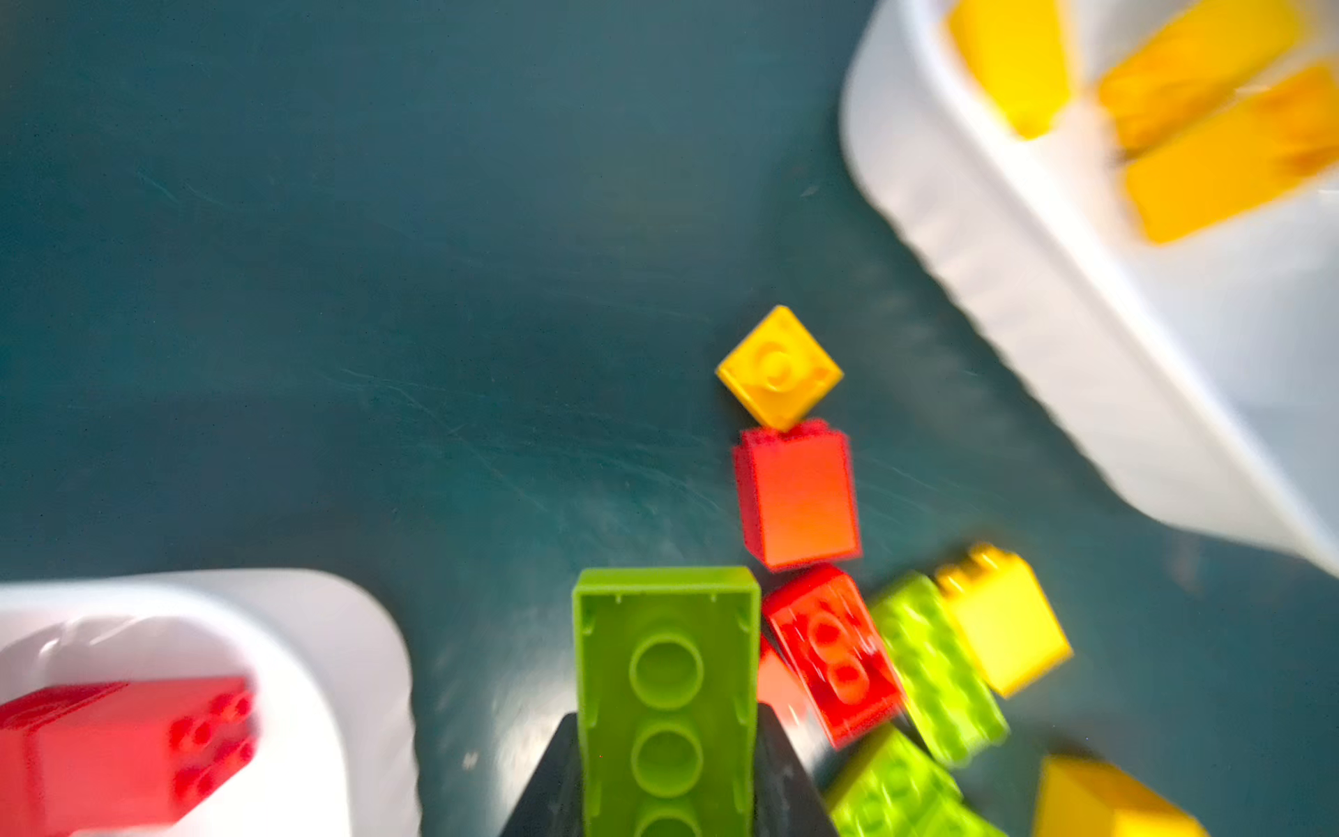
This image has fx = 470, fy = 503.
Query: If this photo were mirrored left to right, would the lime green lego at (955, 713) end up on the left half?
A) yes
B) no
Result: A
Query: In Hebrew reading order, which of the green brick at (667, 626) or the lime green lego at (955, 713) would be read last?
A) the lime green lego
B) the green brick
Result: B
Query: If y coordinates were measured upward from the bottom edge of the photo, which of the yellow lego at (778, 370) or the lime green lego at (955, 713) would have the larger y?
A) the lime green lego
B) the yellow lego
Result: B
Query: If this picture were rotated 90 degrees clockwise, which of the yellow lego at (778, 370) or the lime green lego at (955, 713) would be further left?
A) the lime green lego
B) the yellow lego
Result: A
